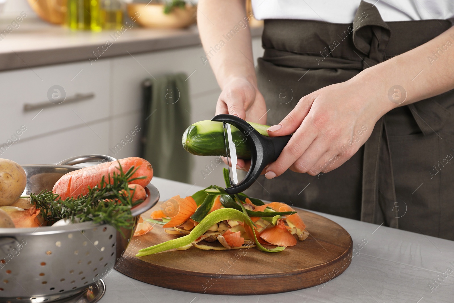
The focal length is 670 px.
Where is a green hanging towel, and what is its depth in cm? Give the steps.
Position in the image: (166, 125)
Edges: (165, 75), (168, 178)
Size in the image = sqrt((168 - 165)^2 + (178 - 75)^2) = 103 px
True size: about 34.6 cm
Distance from the camera = focal length * true size / size in the image = 670 * 34.6 / 103 = 225.1 cm
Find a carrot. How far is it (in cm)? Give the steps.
Position in the image: (96, 175)
Edges: (53, 188), (150, 165)
Size in the image = sqrt((150 - 53)^2 + (188 - 165)^2) = 100 px
True size: about 12.1 cm
Distance from the camera = focal length * true size / size in the image = 670 * 12.1 / 100 = 81.1 cm
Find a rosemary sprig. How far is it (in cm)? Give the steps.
Position in the image: (93, 203)
Edges: (36, 207), (142, 200)
Size in the image = sqrt((142 - 36)^2 + (207 - 200)^2) = 106 px
True size: about 11.8 cm
Distance from the camera = focal length * true size / size in the image = 670 * 11.8 / 106 = 74.6 cm
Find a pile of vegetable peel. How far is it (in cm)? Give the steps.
Position in the image: (226, 223)
Edges: (145, 220), (304, 224)
Size in the image = sqrt((304 - 145)^2 + (224 - 220)^2) = 159 px
True size: about 21.8 cm
Distance from the camera = focal length * true size / size in the image = 670 * 21.8 / 159 = 91.9 cm
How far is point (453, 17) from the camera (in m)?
1.11
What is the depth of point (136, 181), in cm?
79.3
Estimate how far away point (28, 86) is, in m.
1.65
